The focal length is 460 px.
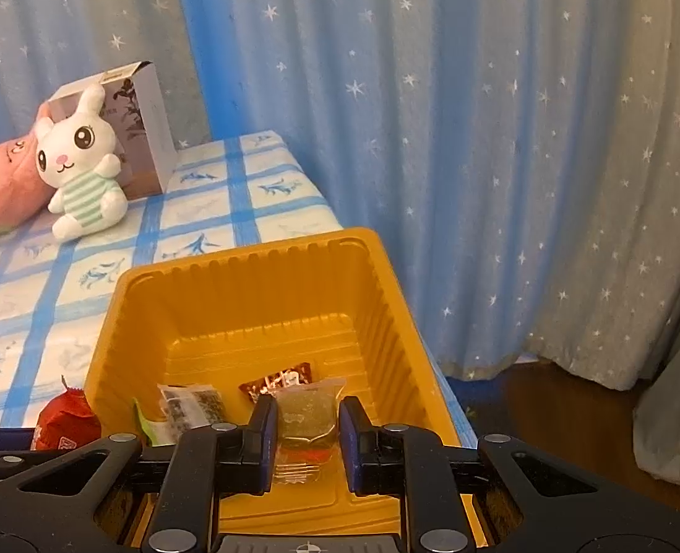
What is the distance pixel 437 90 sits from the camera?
729mm

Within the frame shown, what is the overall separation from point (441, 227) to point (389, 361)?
2.182 feet

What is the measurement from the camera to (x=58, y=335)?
1.304ft

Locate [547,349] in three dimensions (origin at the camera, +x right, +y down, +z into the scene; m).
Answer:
(0.587, 0.199, 1.211)

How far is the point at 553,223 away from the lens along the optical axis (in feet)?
3.088

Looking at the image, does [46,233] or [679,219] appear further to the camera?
[679,219]

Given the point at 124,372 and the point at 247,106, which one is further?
the point at 247,106

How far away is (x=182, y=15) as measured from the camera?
66.8cm

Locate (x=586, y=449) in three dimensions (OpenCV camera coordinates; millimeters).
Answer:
(658, 443, 1042)

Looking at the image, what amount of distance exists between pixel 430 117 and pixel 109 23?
564mm

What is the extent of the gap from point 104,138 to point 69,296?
206 mm

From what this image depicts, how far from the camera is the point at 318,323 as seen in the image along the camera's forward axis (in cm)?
38.6

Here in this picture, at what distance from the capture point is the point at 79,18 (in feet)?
2.033

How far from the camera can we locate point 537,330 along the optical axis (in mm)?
1179

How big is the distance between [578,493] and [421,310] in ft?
3.219

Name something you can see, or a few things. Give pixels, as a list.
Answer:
- clear-wrapped greenish candy (306, 417)

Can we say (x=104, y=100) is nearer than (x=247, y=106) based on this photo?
Yes

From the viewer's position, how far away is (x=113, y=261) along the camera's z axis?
1.611ft
